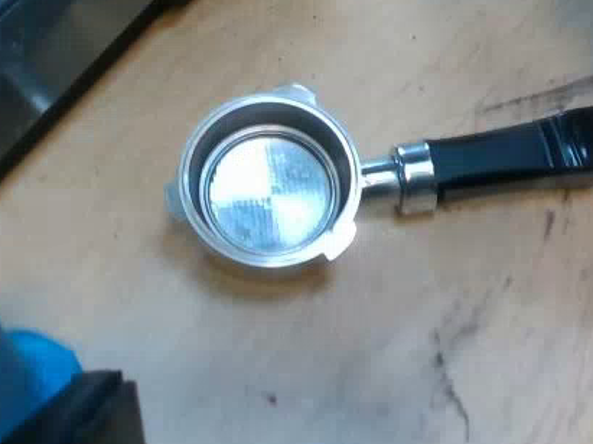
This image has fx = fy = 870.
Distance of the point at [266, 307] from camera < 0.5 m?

Yep.

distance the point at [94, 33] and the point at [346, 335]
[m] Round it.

Estimated: 0.14 m.

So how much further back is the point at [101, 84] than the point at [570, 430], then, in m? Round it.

That's about 0.06 m.

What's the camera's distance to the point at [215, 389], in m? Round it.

0.29 m from the camera.

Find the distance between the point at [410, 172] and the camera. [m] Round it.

Somewhere near 0.31 m.

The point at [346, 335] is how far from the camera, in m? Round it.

Around 0.30 m.

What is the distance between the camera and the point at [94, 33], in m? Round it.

That's 0.32 m.

